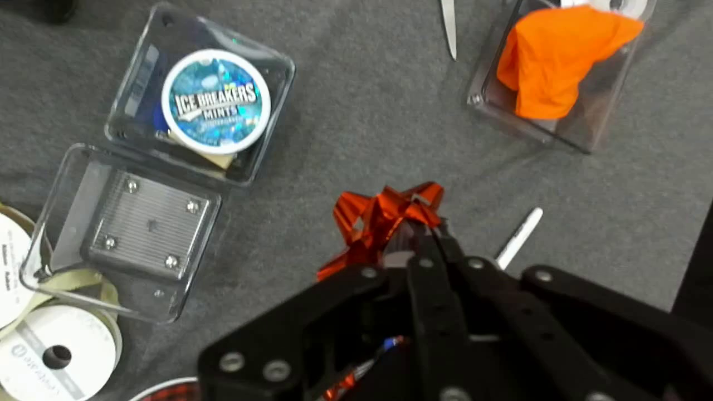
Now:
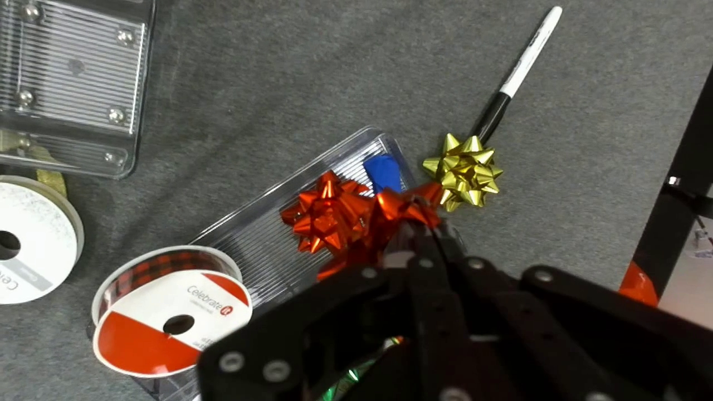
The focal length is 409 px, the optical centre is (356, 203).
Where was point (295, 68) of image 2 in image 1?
[316, 237]
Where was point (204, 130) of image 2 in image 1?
[236, 280]
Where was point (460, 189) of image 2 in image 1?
hidden
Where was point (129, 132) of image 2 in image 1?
[178, 276]
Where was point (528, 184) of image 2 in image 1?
hidden
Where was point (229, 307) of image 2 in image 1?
out of view
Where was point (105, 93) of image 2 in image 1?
[167, 245]
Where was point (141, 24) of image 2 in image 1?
[207, 199]
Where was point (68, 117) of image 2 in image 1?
[135, 260]
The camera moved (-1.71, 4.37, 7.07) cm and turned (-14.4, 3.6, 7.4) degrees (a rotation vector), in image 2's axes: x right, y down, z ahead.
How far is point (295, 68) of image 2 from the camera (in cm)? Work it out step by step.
Same point in image 1: (316, 237)
Lens distortion: small
Without the rotation = (316, 237) rotated by (14.4, -3.6, -7.4) degrees = (287, 140)
Shift in y = 140 - 68 = 72 px
Pixels from centre = 140 - 203 = -63 px
Depth = (focal length · move down - pixels from centre · move ahead) / shift = (409 · 4.37 - (-63) · 7.07) / 72 = (1787.33 - (-445.41)) / 72 = 2232.74 / 72 = 31.0 cm
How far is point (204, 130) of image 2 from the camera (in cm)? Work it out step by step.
Same point in image 1: (236, 280)
Lens distortion: small
Without the rotation = (236, 280) rotated by (14.4, -3.6, -7.4) degrees = (215, 193)
Shift in y = 193 - 130 = 63 px
Pixels from centre = 193 - 203 = -10 px
Depth = (focal length · move down - pixels from centre · move ahead) / shift = (409 · 4.37 - (-10) · 7.07) / 63 = (1787.33 - (-70.7)) / 63 = 1858.03 / 63 = 29.5 cm
